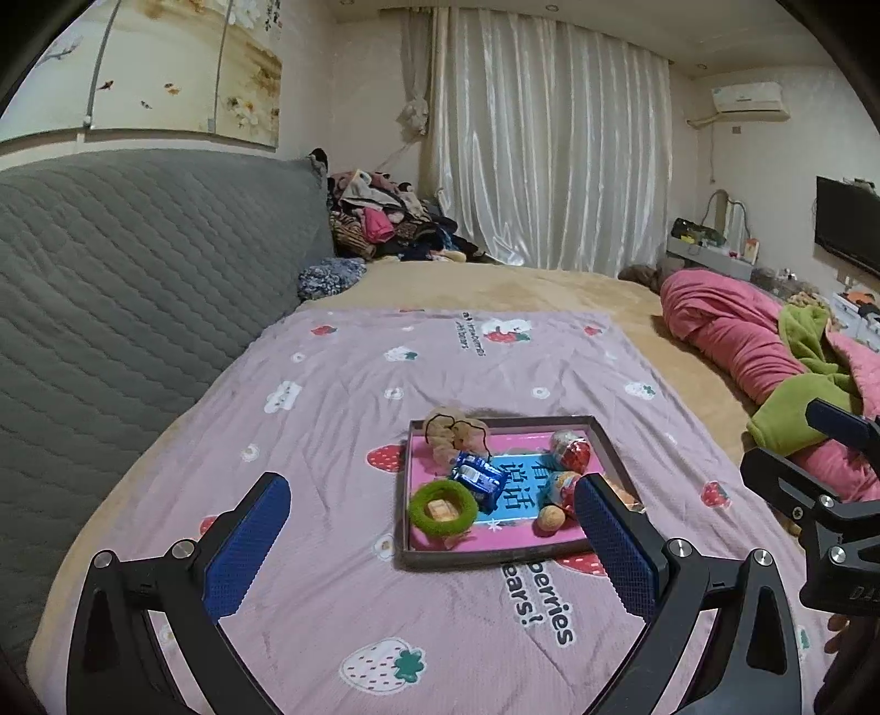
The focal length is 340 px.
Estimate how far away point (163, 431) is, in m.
0.497
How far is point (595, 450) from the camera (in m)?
0.481
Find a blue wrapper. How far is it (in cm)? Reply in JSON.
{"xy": [472, 470], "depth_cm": 42.2}
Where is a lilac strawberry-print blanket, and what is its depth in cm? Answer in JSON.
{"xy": [334, 629], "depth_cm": 25.4}
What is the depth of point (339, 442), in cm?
50.0
